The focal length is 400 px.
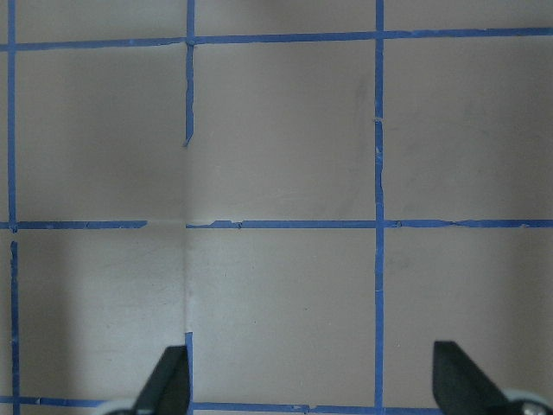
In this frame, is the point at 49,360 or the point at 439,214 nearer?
the point at 439,214

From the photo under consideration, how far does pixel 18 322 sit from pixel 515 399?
25.88 inches

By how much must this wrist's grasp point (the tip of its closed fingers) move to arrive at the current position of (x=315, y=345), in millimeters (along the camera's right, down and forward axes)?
(37, 120, 357)

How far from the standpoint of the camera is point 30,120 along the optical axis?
1.770 ft

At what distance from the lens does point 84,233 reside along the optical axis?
1.759 ft

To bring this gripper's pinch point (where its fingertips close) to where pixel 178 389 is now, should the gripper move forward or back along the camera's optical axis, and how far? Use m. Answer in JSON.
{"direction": "back", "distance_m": 0.029}

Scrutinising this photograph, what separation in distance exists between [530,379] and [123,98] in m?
0.634

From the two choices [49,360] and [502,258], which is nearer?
[502,258]

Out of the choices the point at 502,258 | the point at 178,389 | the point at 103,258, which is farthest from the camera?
the point at 103,258

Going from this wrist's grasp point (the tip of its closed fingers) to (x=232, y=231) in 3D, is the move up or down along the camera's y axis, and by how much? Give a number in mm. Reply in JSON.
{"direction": "up", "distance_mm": 27}

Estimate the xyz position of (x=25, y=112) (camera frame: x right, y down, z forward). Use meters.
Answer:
(-0.341, -0.128, 0.540)

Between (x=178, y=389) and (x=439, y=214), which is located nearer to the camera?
(x=178, y=389)

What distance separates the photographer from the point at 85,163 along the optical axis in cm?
53.5

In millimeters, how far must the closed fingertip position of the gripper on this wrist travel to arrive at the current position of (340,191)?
369

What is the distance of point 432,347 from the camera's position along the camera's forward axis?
0.518 metres

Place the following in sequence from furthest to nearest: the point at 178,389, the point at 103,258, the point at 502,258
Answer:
the point at 103,258 → the point at 502,258 → the point at 178,389

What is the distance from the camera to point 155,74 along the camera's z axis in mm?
528

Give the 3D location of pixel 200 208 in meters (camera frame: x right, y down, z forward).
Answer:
(-0.102, 0.002, 0.526)

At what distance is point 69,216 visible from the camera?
0.537 m

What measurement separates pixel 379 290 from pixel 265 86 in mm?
300

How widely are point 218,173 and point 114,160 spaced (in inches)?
5.52

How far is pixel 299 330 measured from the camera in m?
0.518

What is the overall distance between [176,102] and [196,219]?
15.5 cm

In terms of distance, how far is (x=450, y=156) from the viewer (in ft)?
1.656

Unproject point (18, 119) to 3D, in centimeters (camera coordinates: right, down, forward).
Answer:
(-35.1, -11.9, 54.1)

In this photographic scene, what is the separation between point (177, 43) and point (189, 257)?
280 millimetres

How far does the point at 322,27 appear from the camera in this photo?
51.4cm
